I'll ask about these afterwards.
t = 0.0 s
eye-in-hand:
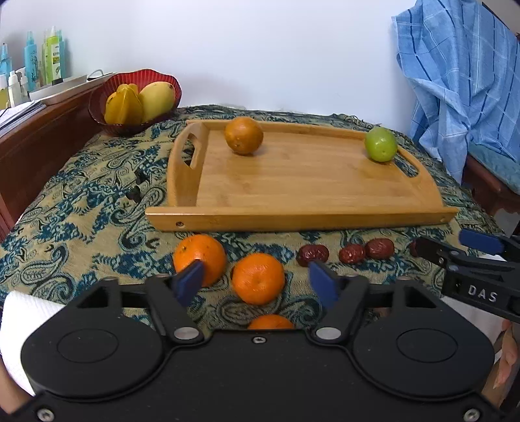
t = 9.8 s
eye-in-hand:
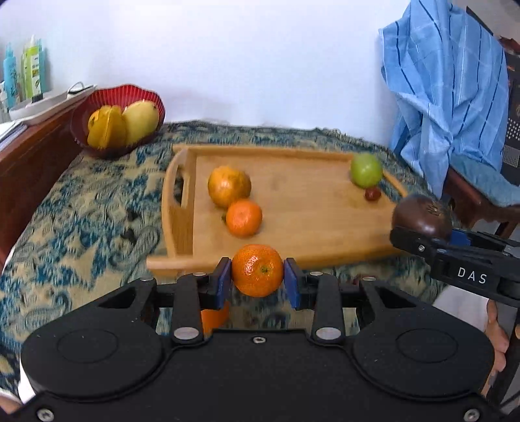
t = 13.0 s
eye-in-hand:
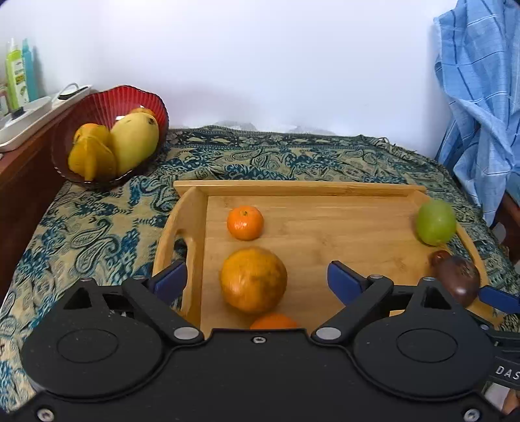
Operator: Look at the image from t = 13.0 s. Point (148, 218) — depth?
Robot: Measured from the camera, point (148, 218) is 26.6 cm away.
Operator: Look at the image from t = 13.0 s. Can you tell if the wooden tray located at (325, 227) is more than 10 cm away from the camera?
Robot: yes
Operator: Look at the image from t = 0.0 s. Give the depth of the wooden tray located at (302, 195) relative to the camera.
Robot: The wooden tray located at (302, 195) is at a depth of 27.3 cm.
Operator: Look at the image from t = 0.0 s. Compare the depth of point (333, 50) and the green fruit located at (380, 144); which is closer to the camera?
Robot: Of point (333, 50) and the green fruit located at (380, 144), the lower depth value goes to the green fruit located at (380, 144).
